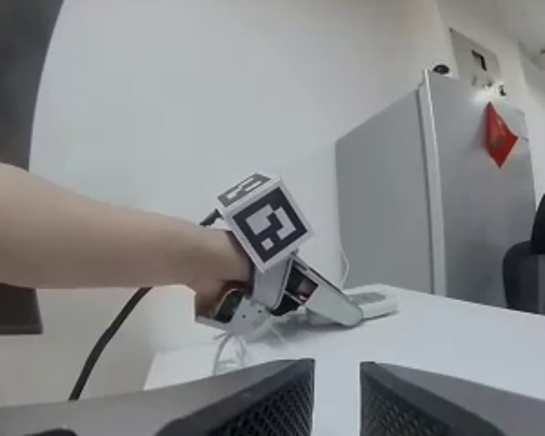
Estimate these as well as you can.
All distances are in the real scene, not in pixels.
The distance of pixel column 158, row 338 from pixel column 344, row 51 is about 142 centimeters.
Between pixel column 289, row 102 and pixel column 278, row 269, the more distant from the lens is pixel column 289, row 102.
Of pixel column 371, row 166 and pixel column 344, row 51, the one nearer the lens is pixel column 371, row 166.
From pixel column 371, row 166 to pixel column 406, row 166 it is 17 centimeters.
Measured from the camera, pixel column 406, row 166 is 67 centimeters away.
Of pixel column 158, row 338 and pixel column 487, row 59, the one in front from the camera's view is pixel column 158, row 338.
